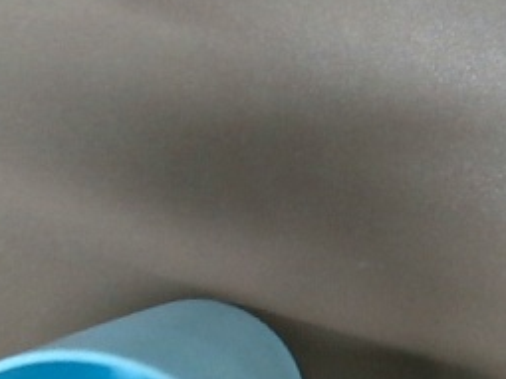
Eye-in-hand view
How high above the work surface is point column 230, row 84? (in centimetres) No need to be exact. 0 cm
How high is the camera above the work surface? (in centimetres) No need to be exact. 21 cm
